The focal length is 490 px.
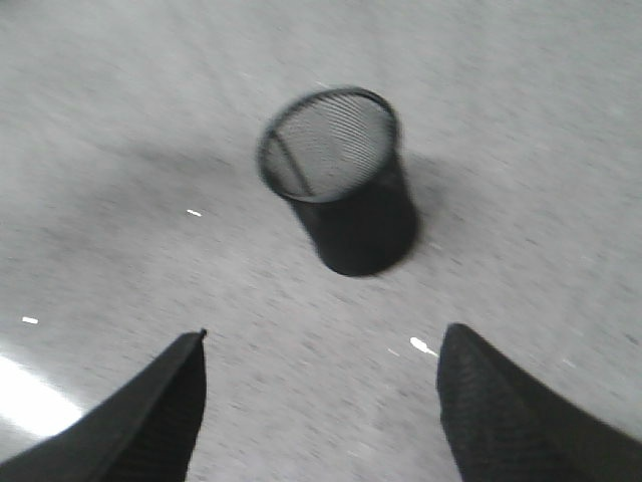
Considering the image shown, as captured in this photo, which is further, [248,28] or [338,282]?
[248,28]

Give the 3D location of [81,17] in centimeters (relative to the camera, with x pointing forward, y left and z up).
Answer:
(71.0, 34.8, 30.5)

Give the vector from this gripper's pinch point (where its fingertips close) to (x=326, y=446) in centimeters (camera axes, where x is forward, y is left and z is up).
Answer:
(17.4, 0.0, -9.5)

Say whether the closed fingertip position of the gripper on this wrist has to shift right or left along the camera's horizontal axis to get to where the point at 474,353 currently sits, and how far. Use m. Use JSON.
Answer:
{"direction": "right", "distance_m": 0.029}

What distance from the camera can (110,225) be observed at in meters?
0.454

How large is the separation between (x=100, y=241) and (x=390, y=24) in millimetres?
349

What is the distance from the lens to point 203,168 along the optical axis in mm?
461

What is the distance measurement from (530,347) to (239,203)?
9.93 inches

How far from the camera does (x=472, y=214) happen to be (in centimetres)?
35.0

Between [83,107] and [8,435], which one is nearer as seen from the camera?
[8,435]

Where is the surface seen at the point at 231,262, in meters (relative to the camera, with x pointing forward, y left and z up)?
(0.389, 0.074, -0.025)

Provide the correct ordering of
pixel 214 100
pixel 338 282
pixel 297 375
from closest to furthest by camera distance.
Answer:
pixel 297 375 < pixel 338 282 < pixel 214 100

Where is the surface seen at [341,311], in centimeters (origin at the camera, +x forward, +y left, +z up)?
(33.7, -1.1, -5.6)

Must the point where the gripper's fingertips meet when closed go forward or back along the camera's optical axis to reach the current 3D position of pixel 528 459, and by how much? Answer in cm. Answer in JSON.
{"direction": "back", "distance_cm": 4.6}

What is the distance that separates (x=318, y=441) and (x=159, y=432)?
23.1 cm

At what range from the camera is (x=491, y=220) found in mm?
343

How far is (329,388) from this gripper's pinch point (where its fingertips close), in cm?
20.4

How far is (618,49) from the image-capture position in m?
0.394

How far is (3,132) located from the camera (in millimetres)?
601

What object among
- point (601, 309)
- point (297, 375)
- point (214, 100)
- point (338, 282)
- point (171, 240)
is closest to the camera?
point (601, 309)

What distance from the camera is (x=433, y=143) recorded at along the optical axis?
0.397 metres

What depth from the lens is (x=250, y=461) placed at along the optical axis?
30.0 centimetres

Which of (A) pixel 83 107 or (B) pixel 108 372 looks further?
(A) pixel 83 107

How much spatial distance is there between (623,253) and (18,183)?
1.851ft

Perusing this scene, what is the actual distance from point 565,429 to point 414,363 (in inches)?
9.39

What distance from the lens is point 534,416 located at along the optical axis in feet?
0.247

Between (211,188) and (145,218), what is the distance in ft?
0.214
